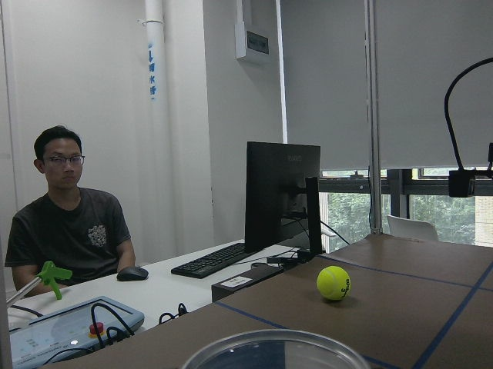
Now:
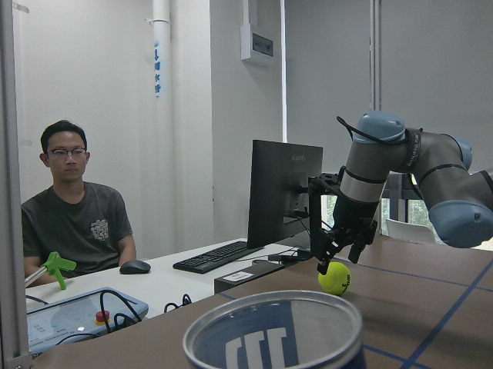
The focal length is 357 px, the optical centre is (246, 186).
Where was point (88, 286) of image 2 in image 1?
[83, 295]
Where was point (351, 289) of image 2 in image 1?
[351, 294]
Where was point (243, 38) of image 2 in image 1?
[238, 36]
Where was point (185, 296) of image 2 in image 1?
[180, 305]
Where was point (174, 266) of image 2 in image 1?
[172, 271]
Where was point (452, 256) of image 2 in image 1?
[455, 254]
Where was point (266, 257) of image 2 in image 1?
[265, 260]
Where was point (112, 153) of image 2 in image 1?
[109, 157]
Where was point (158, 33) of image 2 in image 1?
[151, 34]
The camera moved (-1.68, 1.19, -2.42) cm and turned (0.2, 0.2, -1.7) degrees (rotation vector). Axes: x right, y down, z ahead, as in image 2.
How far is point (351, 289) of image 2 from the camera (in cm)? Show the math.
In image 1: (351, 294)
Lens distortion: small
Without the rotation = (351, 294) rotated by (-0.2, -0.2, 1.7) degrees = (346, 298)
Shift in y = 298 - 289 = 9 px, too small to triangulate
Depth by eye ≈ 78.5 cm
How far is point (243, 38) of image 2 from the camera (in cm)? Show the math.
In image 1: (238, 36)
Lens distortion: small
Without the rotation = (238, 36) rotated by (-0.2, -0.2, 1.7) degrees = (241, 37)
Shift in x = 241 - 243 = -2 px, too small to triangulate
Depth by eye ≈ 256.5 cm
